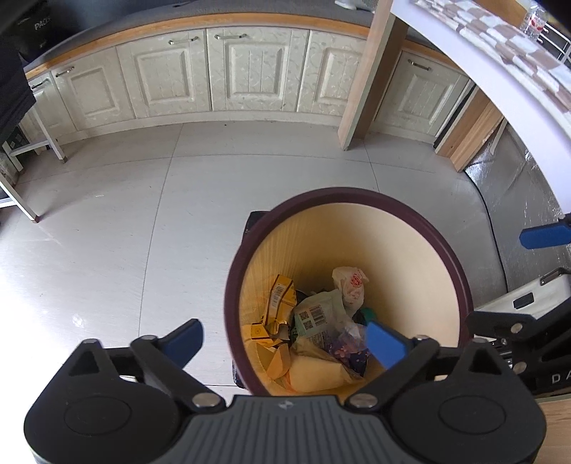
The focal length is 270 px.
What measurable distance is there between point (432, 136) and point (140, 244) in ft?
4.393

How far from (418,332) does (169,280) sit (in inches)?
25.78

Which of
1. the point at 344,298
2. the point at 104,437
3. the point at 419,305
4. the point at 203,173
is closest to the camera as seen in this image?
the point at 104,437

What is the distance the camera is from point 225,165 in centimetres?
90.3

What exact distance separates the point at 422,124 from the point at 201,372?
4.288 feet

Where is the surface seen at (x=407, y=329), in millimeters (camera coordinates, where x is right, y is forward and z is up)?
(166, 326, -94)

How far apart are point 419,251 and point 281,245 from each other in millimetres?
160

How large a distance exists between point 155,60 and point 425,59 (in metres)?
0.996

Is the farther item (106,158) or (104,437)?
(106,158)

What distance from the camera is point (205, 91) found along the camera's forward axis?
2.783 feet

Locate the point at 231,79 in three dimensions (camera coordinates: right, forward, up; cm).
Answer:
(-19.9, 81.2, 67.4)

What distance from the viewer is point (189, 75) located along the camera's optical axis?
76.7 centimetres

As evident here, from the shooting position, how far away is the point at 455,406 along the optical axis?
49 mm

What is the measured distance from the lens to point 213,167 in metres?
0.894

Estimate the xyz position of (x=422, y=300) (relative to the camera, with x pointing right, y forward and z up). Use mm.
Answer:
(171, 298, -50)

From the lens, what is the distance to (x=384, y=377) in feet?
0.232

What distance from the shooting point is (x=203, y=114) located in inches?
37.63

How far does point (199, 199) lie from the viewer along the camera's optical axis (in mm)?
836

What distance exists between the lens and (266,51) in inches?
27.93

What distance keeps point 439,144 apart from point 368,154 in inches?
16.35

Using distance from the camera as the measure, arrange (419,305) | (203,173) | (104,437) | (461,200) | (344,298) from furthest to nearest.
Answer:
1. (461,200)
2. (203,173)
3. (344,298)
4. (419,305)
5. (104,437)

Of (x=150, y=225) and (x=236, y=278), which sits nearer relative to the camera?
(x=236, y=278)

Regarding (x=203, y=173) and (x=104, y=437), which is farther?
(x=203, y=173)
